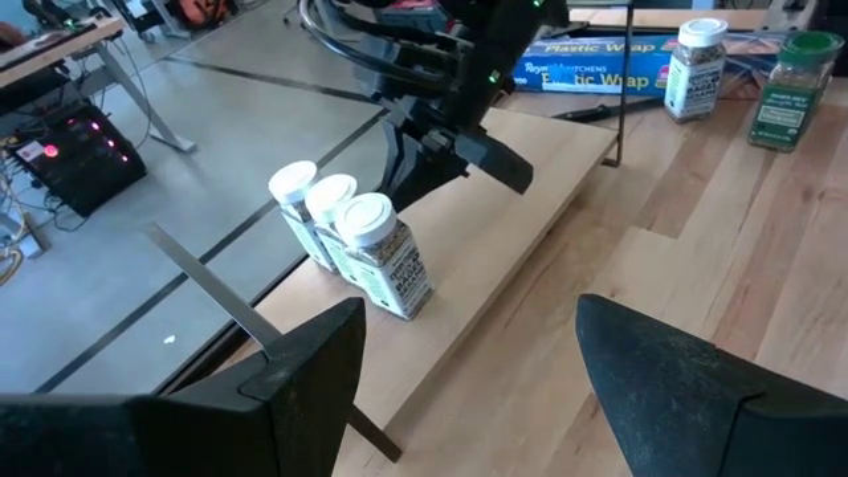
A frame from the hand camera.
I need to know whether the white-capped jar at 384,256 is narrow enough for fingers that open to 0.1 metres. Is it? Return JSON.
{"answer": true}
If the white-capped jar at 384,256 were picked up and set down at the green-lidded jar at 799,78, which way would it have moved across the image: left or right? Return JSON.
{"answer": "right"}
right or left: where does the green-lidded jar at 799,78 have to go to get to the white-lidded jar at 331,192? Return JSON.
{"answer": "left"}
